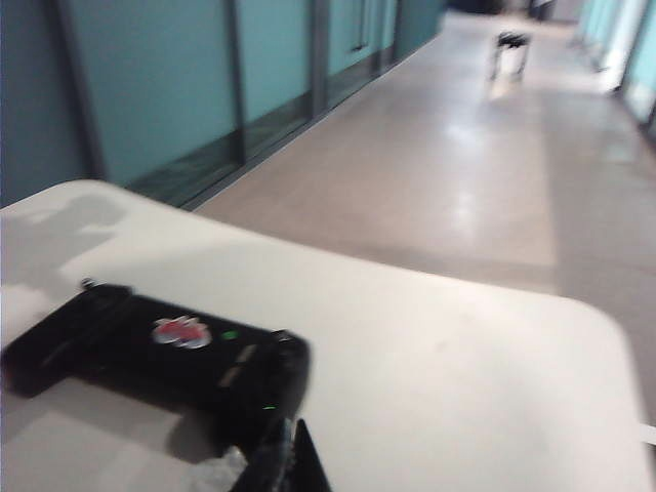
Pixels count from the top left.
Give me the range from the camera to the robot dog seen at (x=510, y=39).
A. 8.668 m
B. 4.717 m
B
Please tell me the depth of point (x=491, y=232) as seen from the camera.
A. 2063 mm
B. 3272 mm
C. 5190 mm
A
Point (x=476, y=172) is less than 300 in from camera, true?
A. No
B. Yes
B
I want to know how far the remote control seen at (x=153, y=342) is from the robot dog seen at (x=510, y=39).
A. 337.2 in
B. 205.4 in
B
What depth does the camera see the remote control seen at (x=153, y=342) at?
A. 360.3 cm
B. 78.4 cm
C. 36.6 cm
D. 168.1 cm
C
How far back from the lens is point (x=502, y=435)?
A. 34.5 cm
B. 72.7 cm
A
